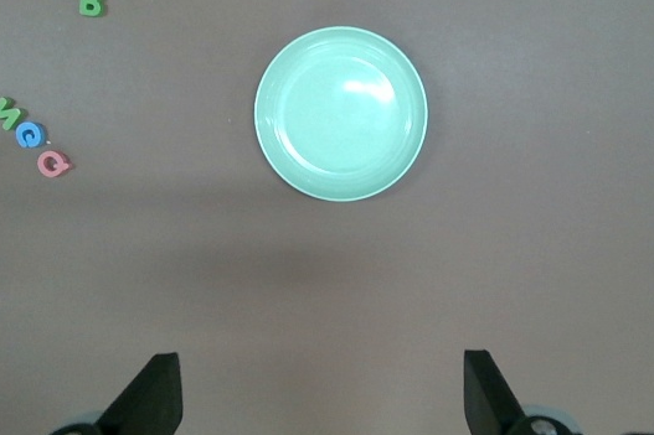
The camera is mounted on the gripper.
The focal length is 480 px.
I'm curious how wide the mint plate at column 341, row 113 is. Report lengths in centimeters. About 20.0 cm
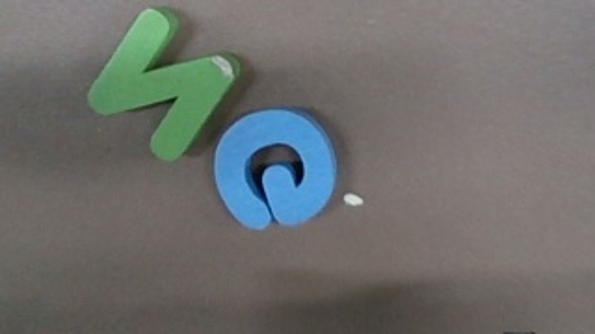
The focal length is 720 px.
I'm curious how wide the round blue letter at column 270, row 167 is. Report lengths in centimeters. About 3.2 cm
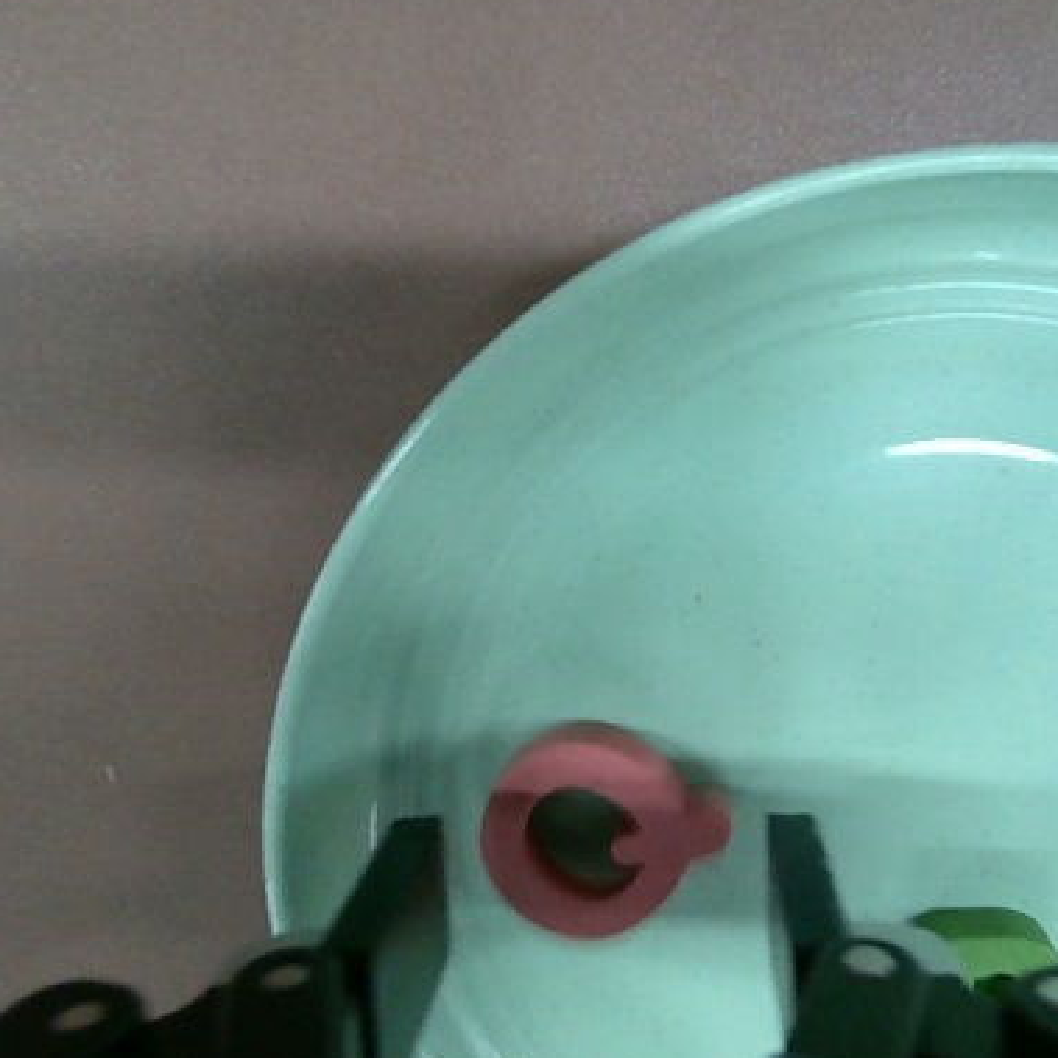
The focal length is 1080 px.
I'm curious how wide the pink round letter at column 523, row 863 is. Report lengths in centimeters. About 3.1 cm
